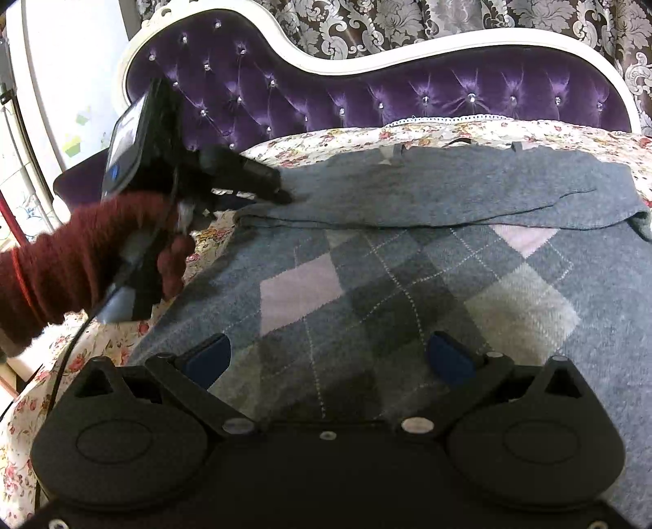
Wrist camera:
Depth of the spot at (112, 180) from the viewer? [cm] A rough figure will do. Close to 17 cm.
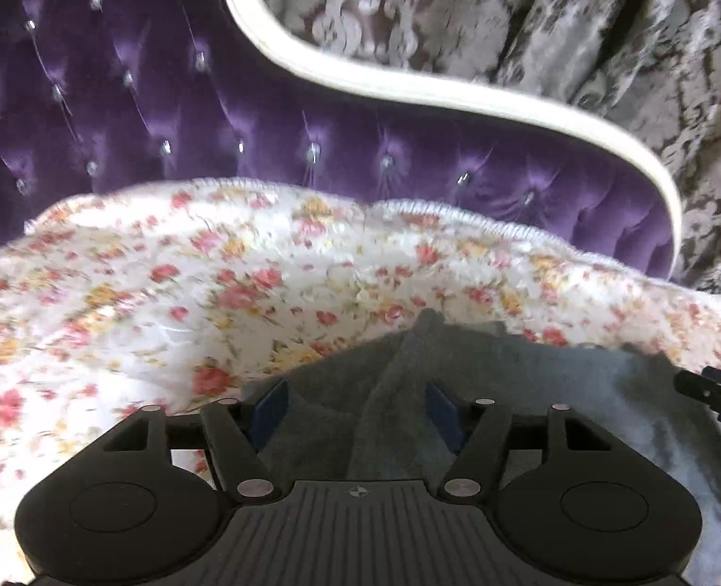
Depth of the spot at (177, 385) from the viewer? [cm] A rough figure will do. Close to 17 cm.
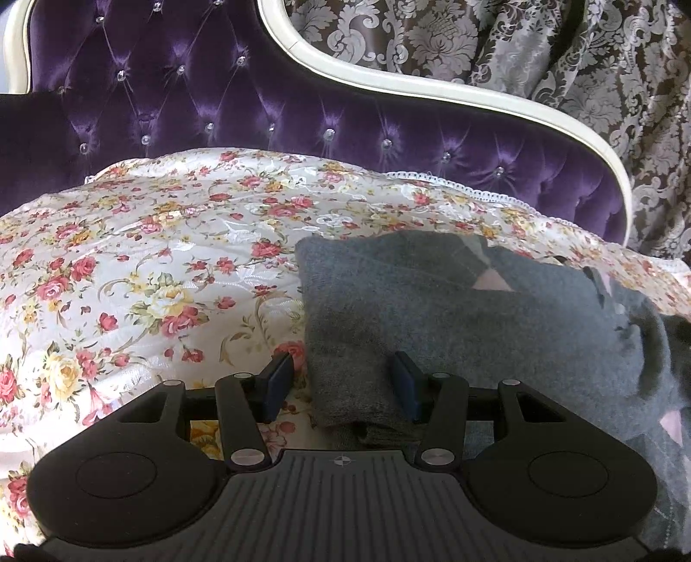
Depth of the spot at (468, 143) from the viewer? [cm] A rough figure will do. Close to 45 cm.
